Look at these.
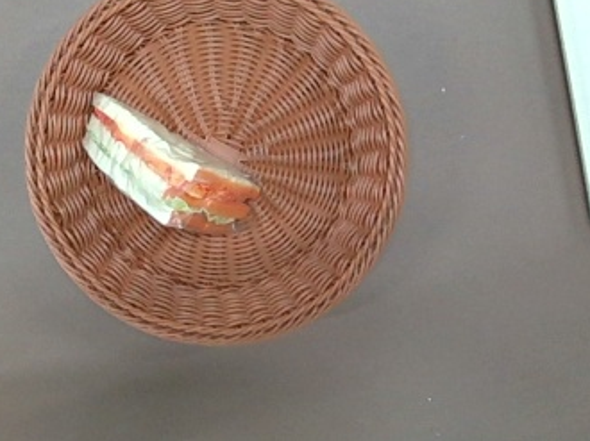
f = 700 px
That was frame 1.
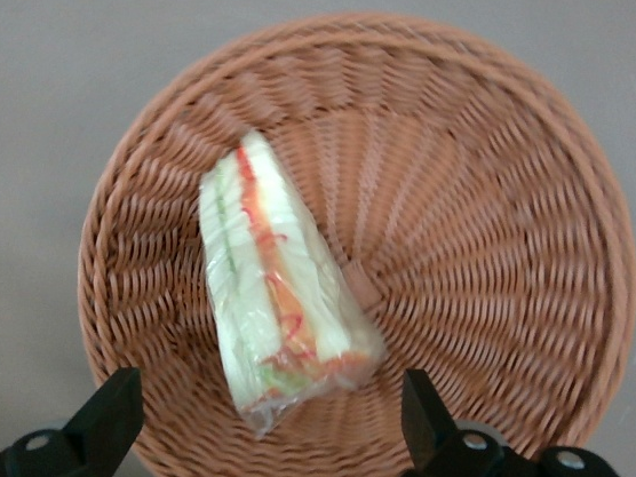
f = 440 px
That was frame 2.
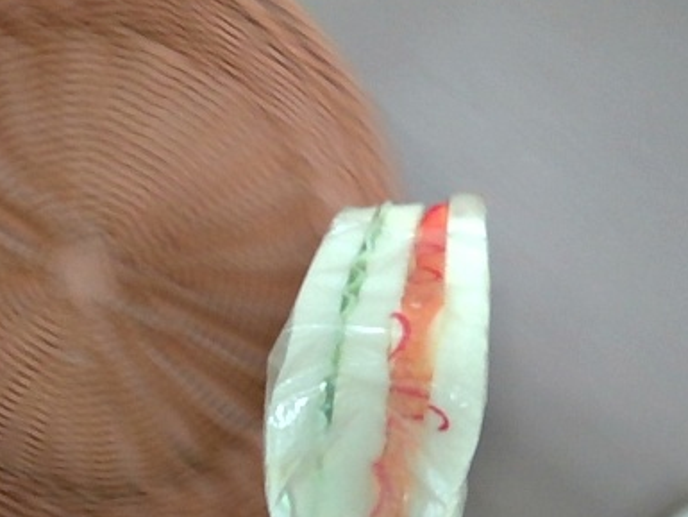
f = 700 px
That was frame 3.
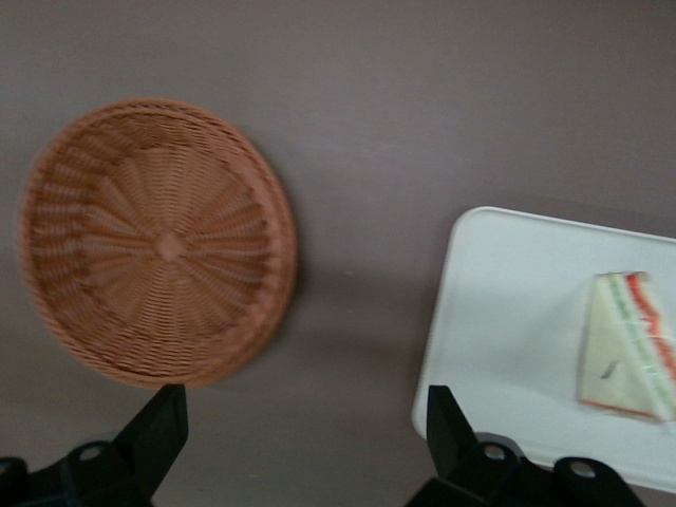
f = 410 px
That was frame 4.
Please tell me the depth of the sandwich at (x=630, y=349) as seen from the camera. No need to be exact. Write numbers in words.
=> Thirty-seven centimetres
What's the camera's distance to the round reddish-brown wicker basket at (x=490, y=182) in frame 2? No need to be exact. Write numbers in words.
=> Twenty-six centimetres
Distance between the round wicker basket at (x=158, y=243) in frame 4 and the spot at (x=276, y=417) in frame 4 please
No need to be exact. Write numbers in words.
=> Twenty-four centimetres
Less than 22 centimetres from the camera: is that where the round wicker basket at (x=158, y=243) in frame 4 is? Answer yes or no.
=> No
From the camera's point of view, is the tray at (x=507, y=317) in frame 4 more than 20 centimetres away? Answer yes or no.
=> Yes
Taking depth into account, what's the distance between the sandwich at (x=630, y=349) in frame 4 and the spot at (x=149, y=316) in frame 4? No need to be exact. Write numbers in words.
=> Forty-nine centimetres
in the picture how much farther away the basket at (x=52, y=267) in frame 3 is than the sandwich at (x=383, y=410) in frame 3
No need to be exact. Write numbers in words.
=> Twenty centimetres
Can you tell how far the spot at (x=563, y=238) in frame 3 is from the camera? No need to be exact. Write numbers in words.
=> Thirty-two centimetres
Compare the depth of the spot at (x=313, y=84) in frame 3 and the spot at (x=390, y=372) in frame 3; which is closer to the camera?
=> The spot at (x=390, y=372) in frame 3
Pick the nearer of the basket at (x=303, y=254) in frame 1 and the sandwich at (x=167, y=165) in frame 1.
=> The sandwich
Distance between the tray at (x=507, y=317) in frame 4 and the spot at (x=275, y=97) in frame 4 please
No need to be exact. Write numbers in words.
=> Thirty-four centimetres
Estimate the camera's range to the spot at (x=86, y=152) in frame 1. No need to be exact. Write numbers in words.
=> Fifty-six centimetres
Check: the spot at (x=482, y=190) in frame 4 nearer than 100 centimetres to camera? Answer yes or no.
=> Yes
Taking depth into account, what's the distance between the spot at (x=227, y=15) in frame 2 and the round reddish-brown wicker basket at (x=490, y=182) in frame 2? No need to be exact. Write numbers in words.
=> Nineteen centimetres
